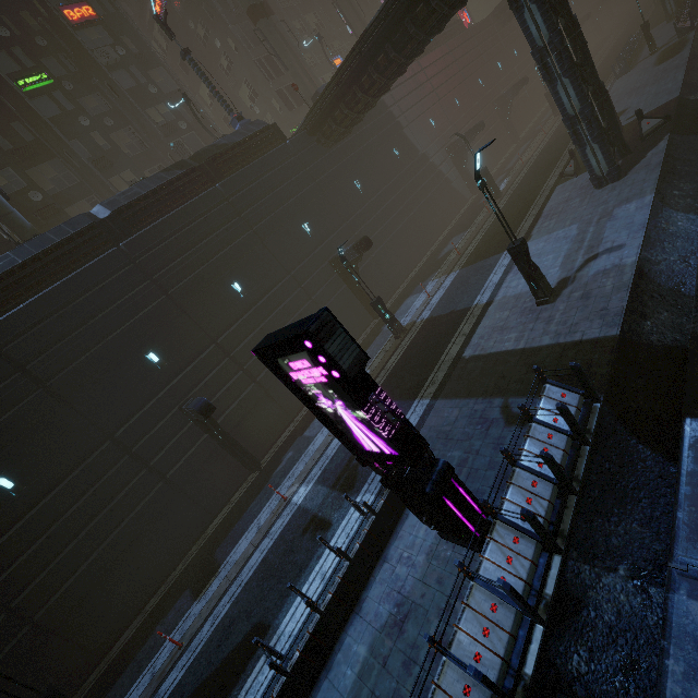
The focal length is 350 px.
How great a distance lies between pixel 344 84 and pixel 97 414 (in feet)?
67.1

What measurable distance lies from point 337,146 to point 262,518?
23081mm

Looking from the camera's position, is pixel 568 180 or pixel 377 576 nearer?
pixel 377 576

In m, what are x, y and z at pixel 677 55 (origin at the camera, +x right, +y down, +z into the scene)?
(22.80, -20.38, 24.20)

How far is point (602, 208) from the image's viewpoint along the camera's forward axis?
14828 mm

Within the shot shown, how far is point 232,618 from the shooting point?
34.8 feet

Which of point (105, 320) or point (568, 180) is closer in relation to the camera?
point (105, 320)

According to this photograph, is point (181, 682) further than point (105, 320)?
No

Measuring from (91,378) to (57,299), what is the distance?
11.4 feet

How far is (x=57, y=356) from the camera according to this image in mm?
13969

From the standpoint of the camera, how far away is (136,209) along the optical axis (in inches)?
659

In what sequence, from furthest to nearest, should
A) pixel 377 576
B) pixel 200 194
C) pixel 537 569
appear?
1. pixel 200 194
2. pixel 377 576
3. pixel 537 569

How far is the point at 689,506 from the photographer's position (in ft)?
19.5

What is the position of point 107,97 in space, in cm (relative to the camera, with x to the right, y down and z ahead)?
(-1834, -1909, 2650)

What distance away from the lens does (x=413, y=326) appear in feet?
60.6

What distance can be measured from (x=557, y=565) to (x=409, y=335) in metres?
12.6

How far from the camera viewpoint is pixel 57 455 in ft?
45.1

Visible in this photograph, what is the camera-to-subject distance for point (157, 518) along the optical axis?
1532 centimetres

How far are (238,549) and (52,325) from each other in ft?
37.8

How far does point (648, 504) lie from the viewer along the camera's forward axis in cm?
677

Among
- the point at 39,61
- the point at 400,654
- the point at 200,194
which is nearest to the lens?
the point at 400,654

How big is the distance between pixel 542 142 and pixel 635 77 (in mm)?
6844

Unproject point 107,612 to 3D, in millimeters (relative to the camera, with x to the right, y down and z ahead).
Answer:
(-9658, 10530, 13953)
